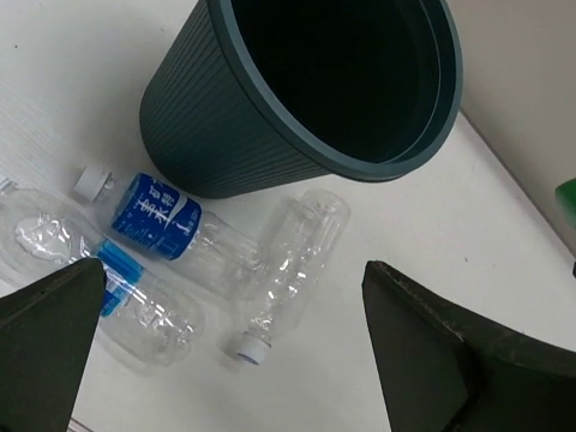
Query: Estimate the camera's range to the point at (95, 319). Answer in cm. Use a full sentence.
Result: The distance from the camera to the point at (95, 319) is 14.2 centimeters.
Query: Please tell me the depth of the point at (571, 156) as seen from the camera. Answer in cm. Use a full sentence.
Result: The estimated depth of the point at (571, 156) from the camera is 81.5 centimeters.
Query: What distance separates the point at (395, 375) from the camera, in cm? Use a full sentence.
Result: The point at (395, 375) has a depth from the camera of 11.9 centimeters.
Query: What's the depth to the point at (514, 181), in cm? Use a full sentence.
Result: The distance between the lens and the point at (514, 181) is 89.1 centimeters.
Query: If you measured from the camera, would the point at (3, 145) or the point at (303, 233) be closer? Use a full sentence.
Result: Of the point at (3, 145) and the point at (303, 233), nearest the camera position is the point at (3, 145).
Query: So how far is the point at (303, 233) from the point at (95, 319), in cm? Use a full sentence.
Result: Going straight from the point at (303, 233) to the point at (95, 319) covers 45.1 centimeters.
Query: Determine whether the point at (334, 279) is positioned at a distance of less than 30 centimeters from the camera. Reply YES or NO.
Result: NO
